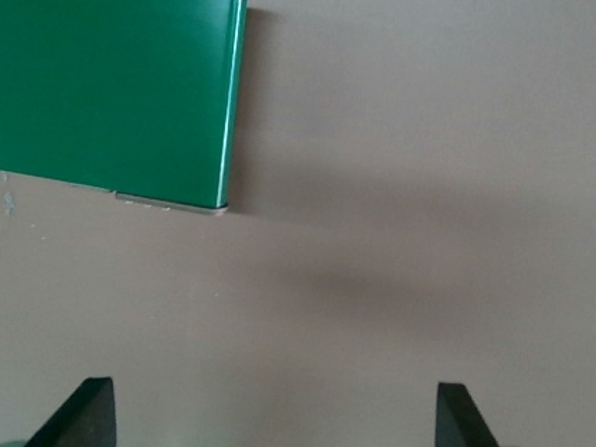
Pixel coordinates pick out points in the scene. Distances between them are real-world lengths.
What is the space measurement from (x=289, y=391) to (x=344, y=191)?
20.1 centimetres

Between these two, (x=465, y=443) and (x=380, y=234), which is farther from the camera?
(x=380, y=234)

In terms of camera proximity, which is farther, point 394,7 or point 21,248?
point 21,248

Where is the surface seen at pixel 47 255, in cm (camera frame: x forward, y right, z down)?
(51.6, -23.2, 2.9)

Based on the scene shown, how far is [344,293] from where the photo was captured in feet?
1.59

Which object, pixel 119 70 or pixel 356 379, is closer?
pixel 119 70

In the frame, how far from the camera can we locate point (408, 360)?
495 mm

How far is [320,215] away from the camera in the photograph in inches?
18.31

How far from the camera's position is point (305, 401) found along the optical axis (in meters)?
0.52

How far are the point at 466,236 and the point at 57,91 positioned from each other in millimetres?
335

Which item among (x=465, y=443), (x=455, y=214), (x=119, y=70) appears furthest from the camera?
(x=455, y=214)

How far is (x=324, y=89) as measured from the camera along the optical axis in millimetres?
432

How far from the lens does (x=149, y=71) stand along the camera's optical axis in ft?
1.24

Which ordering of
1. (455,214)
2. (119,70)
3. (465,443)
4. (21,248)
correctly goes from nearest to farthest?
(465,443) < (119,70) < (455,214) < (21,248)

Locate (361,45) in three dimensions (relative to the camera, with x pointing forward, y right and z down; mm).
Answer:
(418, 50, -138)

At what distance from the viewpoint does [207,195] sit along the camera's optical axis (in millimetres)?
400

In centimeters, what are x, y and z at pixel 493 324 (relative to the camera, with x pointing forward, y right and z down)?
(47.3, 17.0, 8.8)

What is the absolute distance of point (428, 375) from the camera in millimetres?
497

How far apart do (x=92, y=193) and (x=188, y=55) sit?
0.18 metres

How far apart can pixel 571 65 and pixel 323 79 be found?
18.9 cm

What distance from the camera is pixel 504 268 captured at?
456mm

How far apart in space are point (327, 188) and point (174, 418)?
0.28m

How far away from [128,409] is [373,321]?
0.26 meters
